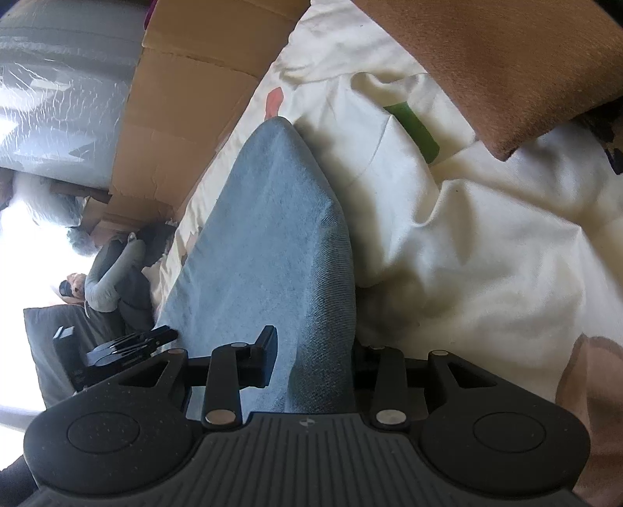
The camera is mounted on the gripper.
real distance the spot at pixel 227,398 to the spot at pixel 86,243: 1024mm
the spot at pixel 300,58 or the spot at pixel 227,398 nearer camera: The spot at pixel 227,398
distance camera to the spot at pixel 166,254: 710mm
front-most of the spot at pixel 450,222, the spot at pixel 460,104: The spot at pixel 460,104
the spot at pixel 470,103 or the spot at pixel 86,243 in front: The spot at pixel 470,103
